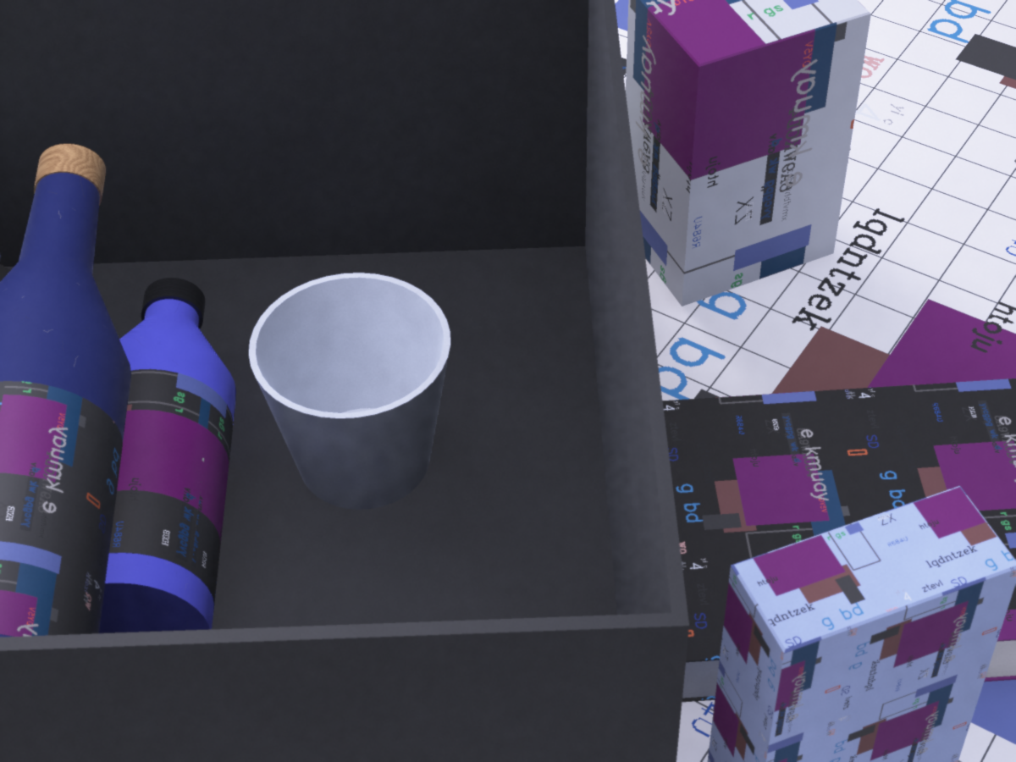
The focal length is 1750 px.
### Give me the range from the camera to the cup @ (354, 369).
83.7 cm

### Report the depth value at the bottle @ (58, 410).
67.9 cm

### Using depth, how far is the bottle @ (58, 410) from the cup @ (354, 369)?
18.9 cm

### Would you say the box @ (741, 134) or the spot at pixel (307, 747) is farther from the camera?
The box @ (741, 134)

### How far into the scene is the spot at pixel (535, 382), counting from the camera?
86.7 cm

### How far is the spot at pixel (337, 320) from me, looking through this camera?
81.9 cm

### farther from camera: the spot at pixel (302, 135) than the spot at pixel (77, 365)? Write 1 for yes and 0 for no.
1

